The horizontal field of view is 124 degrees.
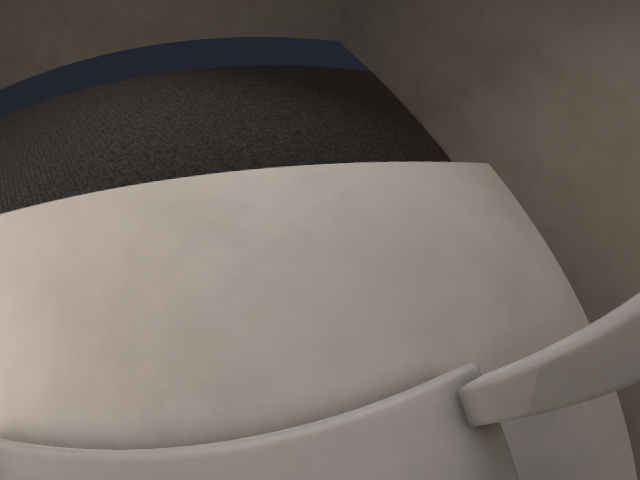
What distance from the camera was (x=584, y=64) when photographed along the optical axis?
3.735ft

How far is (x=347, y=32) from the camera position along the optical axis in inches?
161.15

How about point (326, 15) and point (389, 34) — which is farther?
point (326, 15)

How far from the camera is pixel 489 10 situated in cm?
169.4

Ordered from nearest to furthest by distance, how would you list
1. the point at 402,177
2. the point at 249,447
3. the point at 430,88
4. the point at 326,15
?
the point at 249,447 < the point at 402,177 < the point at 430,88 < the point at 326,15

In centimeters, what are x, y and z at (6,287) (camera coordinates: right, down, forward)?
(-60.3, 9.1, 33.2)

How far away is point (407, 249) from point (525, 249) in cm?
36.4

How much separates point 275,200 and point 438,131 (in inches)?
108.72

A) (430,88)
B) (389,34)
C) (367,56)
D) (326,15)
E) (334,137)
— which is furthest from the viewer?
(326,15)

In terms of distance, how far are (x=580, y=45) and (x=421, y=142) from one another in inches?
71.64

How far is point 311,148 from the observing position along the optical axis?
233.6 cm

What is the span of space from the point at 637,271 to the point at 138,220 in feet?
7.846

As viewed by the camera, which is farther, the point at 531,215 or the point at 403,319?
the point at 531,215

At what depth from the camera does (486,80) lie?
6.594 feet

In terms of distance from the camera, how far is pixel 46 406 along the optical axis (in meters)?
0.257

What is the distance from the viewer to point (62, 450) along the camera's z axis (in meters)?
0.179

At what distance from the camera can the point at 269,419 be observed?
0.342 meters

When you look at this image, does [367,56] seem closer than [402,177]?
No

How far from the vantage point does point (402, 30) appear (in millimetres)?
2853

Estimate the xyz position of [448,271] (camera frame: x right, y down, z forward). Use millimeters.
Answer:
(253, 62, 542)

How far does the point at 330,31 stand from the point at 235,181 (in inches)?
200.59

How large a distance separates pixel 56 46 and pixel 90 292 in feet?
18.039

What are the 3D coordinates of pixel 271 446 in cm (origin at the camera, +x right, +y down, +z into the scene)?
(-4.9, 20.8, 24.5)
